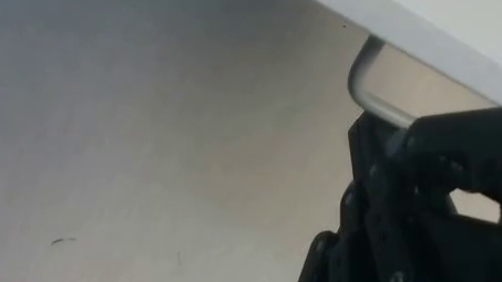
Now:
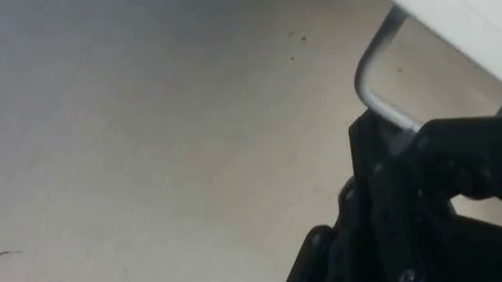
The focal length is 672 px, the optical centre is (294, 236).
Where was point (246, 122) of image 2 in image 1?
[296, 96]
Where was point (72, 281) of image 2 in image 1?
[126, 267]
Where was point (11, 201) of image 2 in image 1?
[62, 189]
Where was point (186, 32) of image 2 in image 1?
[229, 4]
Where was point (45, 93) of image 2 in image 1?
[89, 77]
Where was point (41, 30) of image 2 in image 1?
[81, 11]
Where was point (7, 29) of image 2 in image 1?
[47, 12]
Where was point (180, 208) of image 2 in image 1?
[231, 189]
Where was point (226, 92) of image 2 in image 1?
[273, 65]
